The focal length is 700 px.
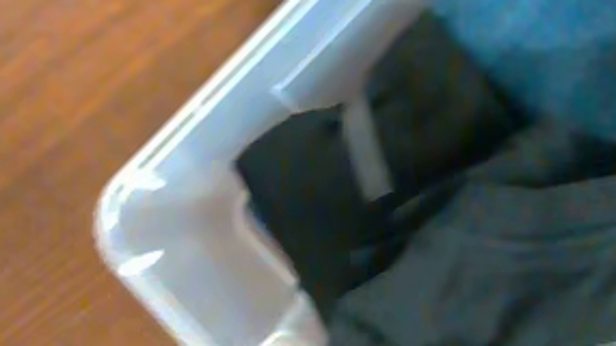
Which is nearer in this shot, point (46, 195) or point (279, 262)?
point (279, 262)

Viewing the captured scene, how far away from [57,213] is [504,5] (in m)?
0.314

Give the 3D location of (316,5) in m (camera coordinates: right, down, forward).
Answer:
(0.004, -0.071, 0.294)

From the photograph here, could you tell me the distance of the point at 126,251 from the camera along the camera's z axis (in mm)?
311

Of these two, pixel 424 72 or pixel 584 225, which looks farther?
pixel 424 72

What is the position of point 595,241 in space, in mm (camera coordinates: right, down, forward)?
(105, 25, 252)

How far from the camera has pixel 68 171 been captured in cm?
46.5

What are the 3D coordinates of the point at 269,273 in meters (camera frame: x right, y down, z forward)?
(-0.022, 0.058, 0.411)

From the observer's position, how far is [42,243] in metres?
0.468

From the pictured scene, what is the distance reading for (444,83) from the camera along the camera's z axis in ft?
1.031

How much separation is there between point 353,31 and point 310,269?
0.113 meters

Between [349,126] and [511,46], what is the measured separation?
83 millimetres

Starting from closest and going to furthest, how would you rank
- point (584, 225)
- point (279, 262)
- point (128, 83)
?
point (584, 225)
point (279, 262)
point (128, 83)

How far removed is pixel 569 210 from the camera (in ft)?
0.834

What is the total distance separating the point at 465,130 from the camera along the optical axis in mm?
308

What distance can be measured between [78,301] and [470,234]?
0.293 metres

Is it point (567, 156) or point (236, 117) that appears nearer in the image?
point (567, 156)

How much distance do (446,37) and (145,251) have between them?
6.57 inches

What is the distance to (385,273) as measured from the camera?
27.6 centimetres

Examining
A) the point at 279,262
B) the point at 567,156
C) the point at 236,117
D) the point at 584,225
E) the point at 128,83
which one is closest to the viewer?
the point at 584,225

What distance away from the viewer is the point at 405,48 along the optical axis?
32.2 centimetres

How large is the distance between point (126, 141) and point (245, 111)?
0.515 feet

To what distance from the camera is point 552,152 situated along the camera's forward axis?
0.978 ft
